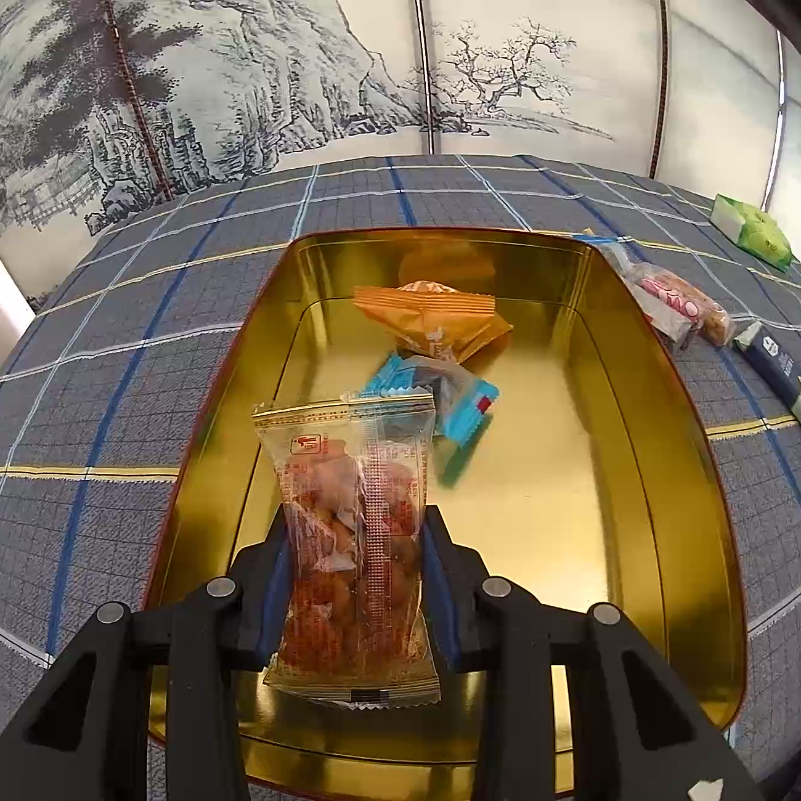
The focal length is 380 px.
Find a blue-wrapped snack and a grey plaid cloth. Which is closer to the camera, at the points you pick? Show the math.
Blue-wrapped snack: at (463, 398), depth ≈ 14.7 cm
Grey plaid cloth: at (103, 385), depth ≈ 22.0 cm
Depths: 14.7 < 22.0
Answer: blue-wrapped snack
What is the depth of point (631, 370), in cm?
14.5
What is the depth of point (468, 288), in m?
0.21
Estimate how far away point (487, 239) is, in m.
0.18
